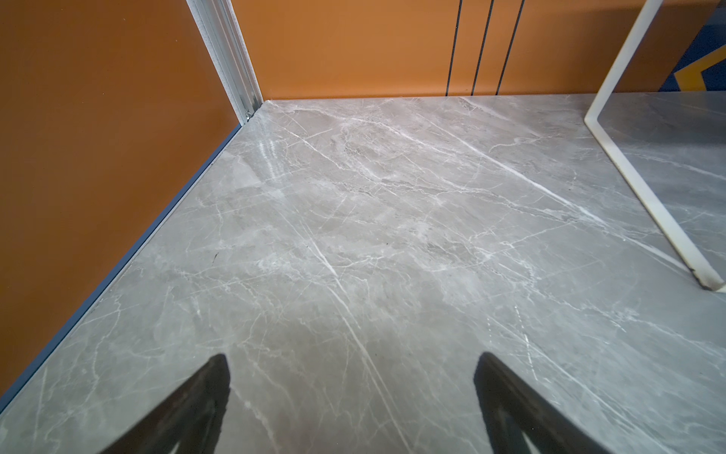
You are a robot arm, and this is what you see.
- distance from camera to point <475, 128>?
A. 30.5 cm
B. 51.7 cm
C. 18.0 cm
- A. 30.5 cm
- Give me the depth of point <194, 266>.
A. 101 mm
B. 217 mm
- B. 217 mm
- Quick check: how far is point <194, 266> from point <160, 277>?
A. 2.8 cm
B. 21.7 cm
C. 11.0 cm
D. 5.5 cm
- A. 2.8 cm
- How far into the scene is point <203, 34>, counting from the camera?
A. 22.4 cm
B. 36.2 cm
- B. 36.2 cm
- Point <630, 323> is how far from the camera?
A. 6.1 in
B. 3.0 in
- A. 6.1 in
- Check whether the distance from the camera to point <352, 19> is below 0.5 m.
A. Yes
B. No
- A. Yes
